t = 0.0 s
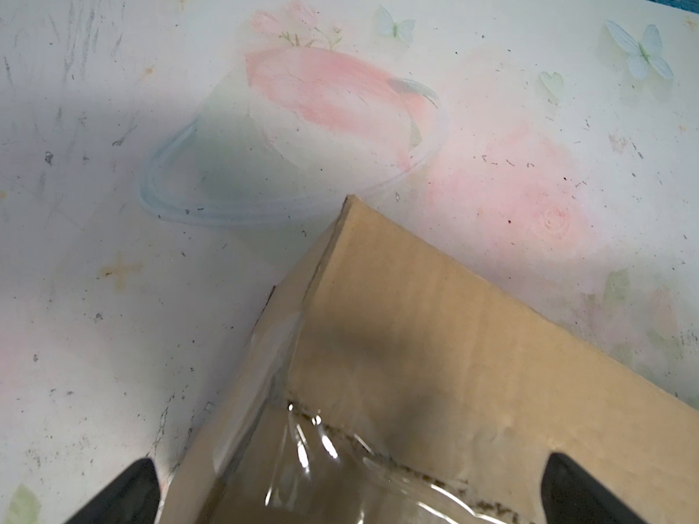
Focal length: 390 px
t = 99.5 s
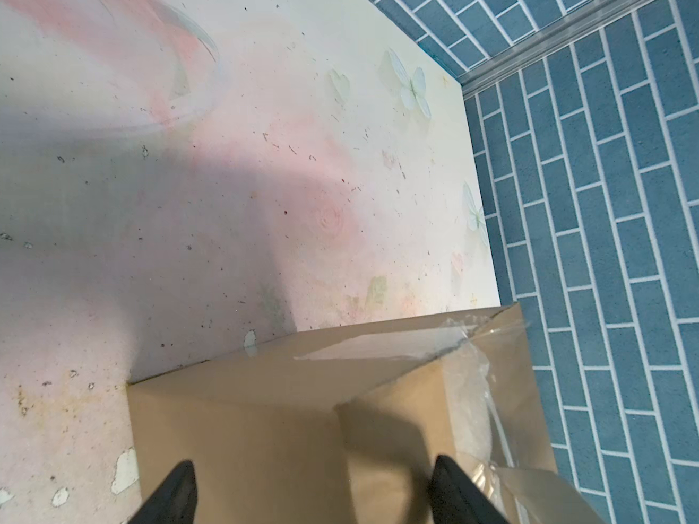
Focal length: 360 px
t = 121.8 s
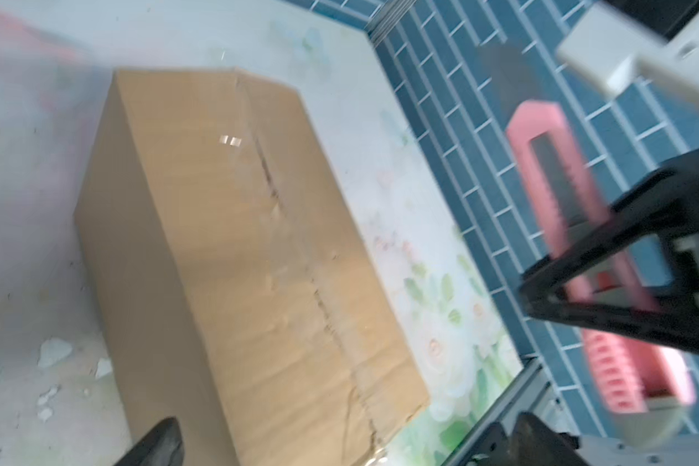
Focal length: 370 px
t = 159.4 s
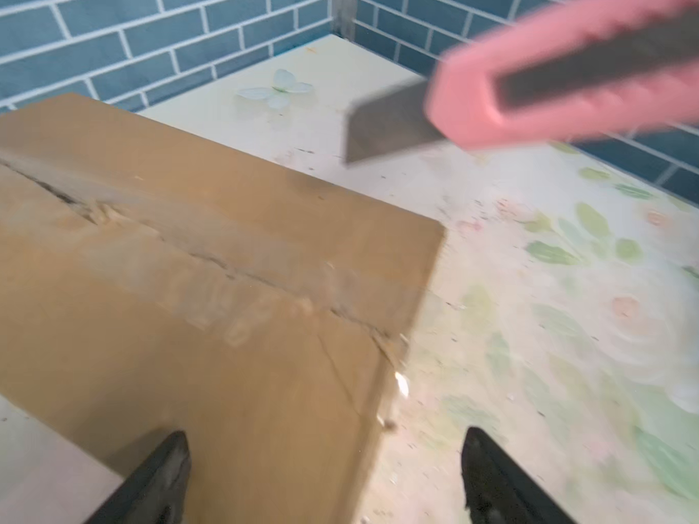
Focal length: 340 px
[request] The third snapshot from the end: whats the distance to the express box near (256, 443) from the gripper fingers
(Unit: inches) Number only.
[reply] 0.8
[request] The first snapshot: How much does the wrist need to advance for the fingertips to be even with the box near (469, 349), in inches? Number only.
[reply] 1.5
